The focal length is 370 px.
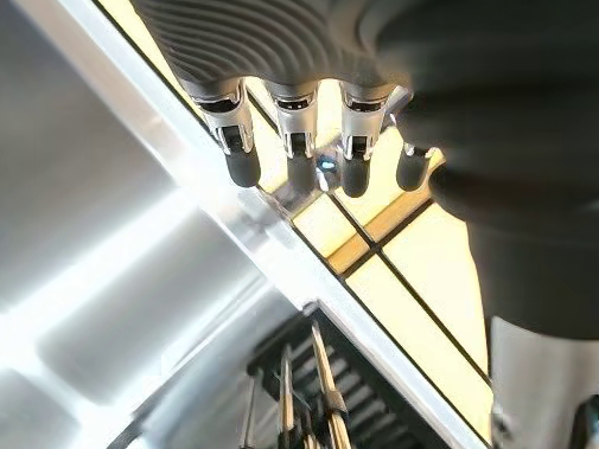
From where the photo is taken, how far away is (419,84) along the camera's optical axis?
0.06 m

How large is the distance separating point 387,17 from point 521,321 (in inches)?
2.02

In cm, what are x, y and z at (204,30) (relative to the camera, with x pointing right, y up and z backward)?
(-1.9, 4.0, -8.3)

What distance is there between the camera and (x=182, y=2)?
77 millimetres

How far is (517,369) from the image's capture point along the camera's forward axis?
63mm

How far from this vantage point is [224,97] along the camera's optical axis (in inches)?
4.98

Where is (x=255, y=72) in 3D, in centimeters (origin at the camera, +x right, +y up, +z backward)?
(-1.0, 3.6, -9.4)

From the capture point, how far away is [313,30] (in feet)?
0.24

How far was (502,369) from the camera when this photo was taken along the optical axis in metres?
0.07

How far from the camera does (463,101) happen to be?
0.171 feet

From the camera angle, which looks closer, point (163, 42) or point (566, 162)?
point (566, 162)

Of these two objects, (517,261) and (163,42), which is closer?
(517,261)

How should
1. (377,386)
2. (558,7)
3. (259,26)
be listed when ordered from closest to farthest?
(558,7) → (259,26) → (377,386)

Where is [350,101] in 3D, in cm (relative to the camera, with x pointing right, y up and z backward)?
(2.0, 4.8, -15.2)

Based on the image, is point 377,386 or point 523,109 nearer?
point 523,109

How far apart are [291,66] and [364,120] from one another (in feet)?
0.26

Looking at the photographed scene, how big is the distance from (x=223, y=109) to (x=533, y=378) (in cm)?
12.3

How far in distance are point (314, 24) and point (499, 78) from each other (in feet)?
0.12

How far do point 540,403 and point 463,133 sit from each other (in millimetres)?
50

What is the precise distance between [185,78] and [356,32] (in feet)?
0.20

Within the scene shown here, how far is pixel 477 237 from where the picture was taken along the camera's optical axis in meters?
0.06

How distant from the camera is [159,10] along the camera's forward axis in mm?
82

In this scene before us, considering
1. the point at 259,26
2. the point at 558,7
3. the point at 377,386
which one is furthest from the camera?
the point at 377,386
